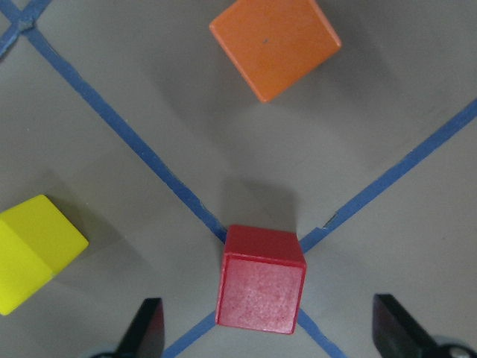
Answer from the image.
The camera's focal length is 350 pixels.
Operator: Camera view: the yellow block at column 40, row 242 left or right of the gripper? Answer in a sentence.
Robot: In the photo, the yellow block at column 40, row 242 is found to the left of the gripper.
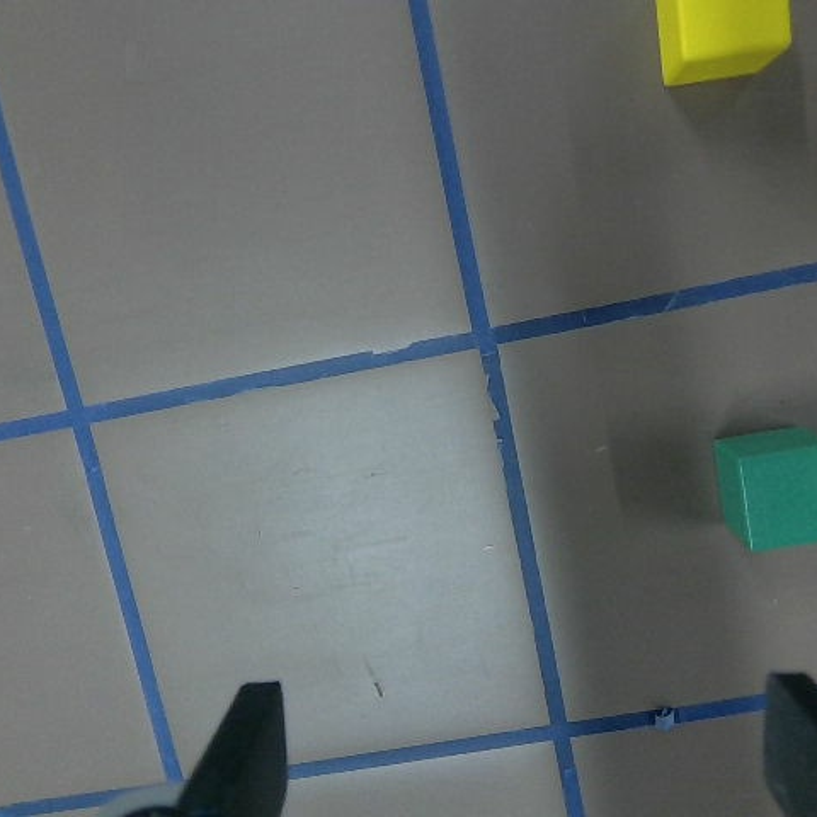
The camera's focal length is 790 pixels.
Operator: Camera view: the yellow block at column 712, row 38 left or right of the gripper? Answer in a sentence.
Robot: In the photo, the yellow block at column 712, row 38 is found to the right of the gripper.
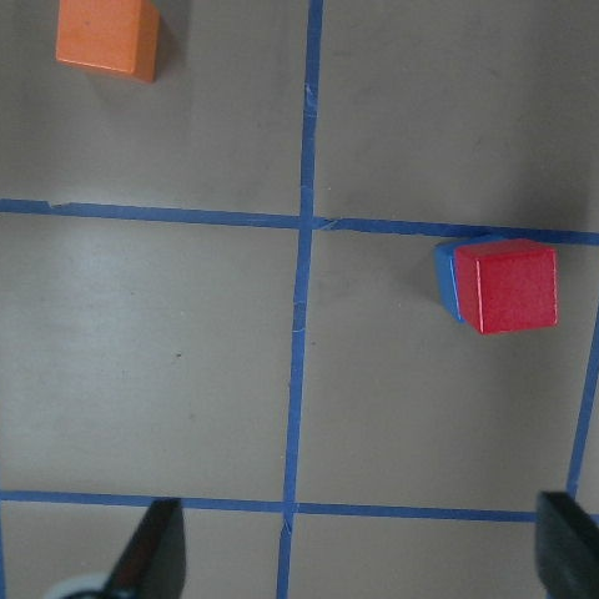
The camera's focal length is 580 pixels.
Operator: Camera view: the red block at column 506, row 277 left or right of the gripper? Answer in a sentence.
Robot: In the photo, the red block at column 506, row 277 is found to the right of the gripper.
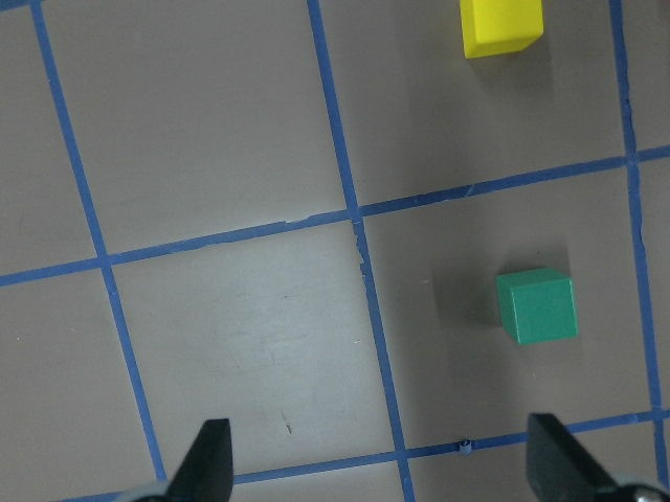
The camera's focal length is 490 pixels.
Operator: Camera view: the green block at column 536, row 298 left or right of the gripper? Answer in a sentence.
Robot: In the photo, the green block at column 536, row 298 is found to the right of the gripper.
